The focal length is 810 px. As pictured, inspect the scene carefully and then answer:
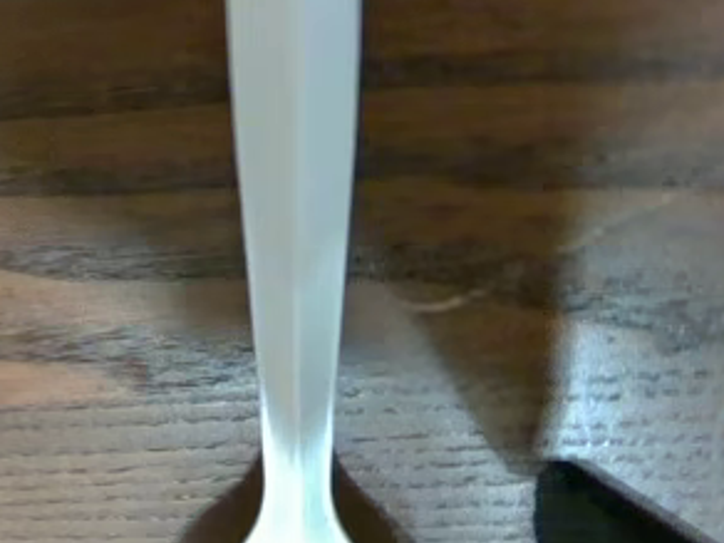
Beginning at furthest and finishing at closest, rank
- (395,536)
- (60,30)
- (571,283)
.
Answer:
(395,536) > (571,283) > (60,30)

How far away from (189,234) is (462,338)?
33 mm

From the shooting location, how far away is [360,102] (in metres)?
0.079

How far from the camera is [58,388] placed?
9.6cm

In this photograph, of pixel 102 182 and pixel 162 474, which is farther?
pixel 162 474

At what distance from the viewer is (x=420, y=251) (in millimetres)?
89

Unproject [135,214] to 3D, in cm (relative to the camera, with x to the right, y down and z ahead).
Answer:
(-2.4, -0.6, 8.4)

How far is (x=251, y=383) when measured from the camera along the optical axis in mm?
97

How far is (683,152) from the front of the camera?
0.279ft

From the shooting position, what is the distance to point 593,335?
0.097m

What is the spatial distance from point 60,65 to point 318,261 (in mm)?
34

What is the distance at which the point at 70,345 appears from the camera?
9.2 cm

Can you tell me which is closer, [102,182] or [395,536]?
[102,182]

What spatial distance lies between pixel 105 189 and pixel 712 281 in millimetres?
66

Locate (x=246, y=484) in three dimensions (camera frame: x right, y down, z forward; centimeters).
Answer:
(-1.5, 2.8, 10.7)

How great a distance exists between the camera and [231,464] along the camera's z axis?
0.343 ft

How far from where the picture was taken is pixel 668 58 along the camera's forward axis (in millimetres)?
79

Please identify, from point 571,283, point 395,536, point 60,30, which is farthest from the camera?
point 395,536

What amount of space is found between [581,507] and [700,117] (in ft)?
0.131

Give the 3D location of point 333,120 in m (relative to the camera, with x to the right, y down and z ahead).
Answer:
(-0.003, -0.015, 0.079)
